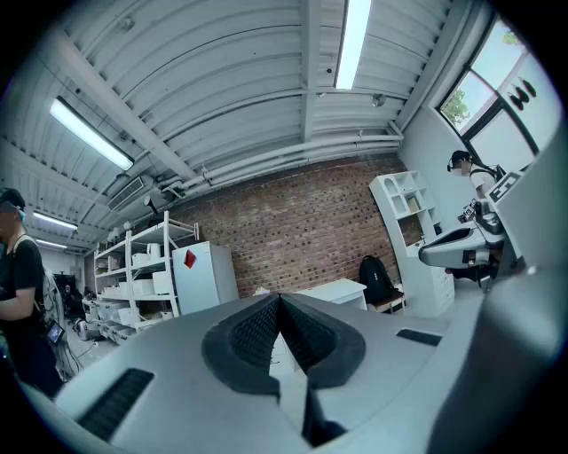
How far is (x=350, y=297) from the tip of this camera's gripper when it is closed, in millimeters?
1258

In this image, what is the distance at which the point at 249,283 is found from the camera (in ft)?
5.69

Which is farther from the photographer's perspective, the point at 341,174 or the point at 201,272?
the point at 341,174

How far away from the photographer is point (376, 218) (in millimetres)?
1833

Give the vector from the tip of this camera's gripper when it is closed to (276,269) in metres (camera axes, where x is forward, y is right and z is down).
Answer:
(1.649, -0.104, 0.532)

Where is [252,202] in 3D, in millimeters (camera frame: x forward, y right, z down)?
(2022, -480, -362)

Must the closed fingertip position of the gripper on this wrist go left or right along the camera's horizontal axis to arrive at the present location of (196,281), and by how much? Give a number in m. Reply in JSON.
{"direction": "left", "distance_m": 0.898}

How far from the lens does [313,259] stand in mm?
1758

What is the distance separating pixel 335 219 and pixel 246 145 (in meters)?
1.77

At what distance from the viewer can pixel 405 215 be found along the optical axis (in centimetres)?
148.8

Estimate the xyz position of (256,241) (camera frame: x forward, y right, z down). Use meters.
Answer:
(1.869, -0.378, 0.223)

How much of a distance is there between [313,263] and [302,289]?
1.239 ft

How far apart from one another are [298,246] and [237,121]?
187.2 cm

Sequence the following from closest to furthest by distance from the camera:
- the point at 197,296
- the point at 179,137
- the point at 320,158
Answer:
1. the point at 197,296
2. the point at 179,137
3. the point at 320,158

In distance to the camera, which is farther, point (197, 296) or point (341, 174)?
point (341, 174)

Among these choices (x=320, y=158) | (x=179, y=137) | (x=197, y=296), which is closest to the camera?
(x=197, y=296)

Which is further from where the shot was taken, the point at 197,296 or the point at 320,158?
the point at 320,158

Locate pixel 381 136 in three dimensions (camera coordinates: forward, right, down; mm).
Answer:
(1686, 1615, -1478)

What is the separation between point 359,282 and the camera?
4.930ft

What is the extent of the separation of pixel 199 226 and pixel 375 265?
102.90 inches

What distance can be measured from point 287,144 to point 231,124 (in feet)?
3.19

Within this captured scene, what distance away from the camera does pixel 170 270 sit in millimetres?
1214

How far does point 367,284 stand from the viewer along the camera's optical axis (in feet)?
4.46

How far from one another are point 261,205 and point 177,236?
1422 millimetres

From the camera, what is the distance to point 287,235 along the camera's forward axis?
1861 millimetres

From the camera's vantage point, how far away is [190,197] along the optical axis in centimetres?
212.8

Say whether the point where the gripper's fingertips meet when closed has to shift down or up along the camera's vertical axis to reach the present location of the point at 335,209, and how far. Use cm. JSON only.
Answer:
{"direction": "up", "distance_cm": 29.5}
